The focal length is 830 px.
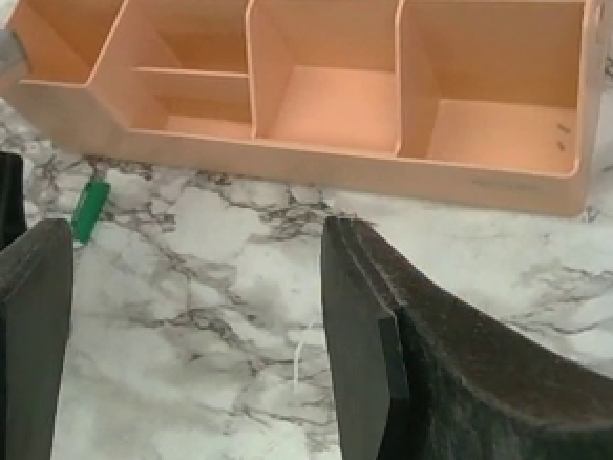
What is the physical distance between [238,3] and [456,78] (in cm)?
12.0

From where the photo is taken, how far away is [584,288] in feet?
1.286

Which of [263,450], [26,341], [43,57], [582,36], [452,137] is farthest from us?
[43,57]

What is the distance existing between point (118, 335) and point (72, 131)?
0.419 feet

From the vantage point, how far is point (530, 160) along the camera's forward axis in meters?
0.423

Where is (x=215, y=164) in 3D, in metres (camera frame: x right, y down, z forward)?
(-0.053, -0.038, 0.476)

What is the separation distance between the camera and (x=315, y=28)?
422mm

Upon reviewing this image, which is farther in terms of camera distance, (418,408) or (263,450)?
(263,450)

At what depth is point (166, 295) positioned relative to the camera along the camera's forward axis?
461 mm

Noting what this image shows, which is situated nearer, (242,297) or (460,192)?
(460,192)

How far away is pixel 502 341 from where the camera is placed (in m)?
0.093

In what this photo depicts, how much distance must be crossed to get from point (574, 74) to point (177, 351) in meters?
0.244

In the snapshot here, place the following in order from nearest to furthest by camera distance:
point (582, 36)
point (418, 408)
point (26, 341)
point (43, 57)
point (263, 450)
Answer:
1. point (418, 408)
2. point (26, 341)
3. point (582, 36)
4. point (263, 450)
5. point (43, 57)

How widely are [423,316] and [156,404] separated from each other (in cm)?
35.9

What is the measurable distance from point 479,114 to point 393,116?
0.153ft

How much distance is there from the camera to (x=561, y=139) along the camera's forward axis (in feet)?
1.384

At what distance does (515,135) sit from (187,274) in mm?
190

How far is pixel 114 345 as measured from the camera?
0.459 meters

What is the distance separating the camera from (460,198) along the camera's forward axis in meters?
0.421

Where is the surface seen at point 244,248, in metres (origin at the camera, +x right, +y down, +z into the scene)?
(-0.035, 0.010, 0.458)

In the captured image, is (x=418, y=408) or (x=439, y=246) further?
(x=439, y=246)

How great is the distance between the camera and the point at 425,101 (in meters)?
0.426

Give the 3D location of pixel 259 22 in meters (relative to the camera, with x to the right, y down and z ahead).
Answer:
(-0.024, -0.107, 0.417)
